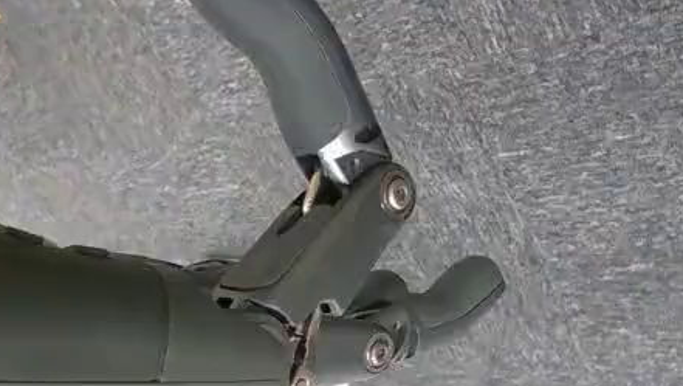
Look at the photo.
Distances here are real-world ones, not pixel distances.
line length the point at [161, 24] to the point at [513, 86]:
55.8 centimetres
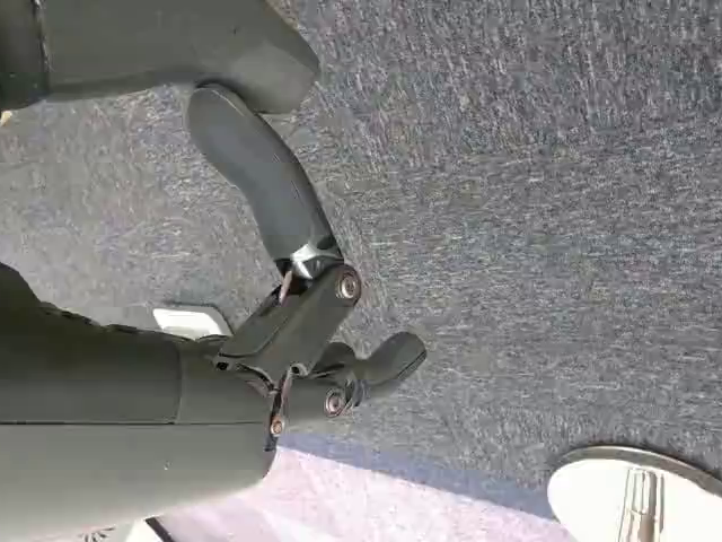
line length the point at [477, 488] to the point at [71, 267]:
139.3 centimetres
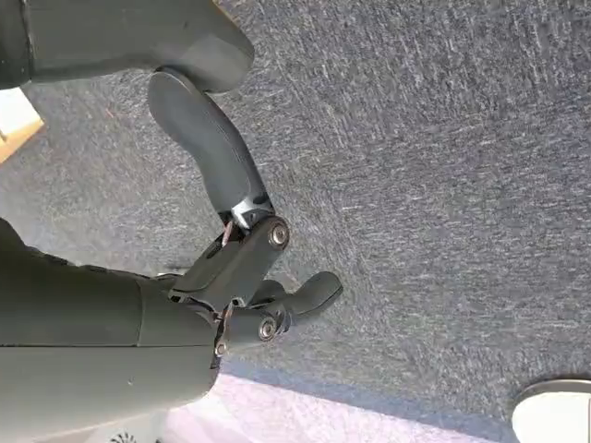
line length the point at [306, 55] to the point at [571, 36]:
36.2 centimetres
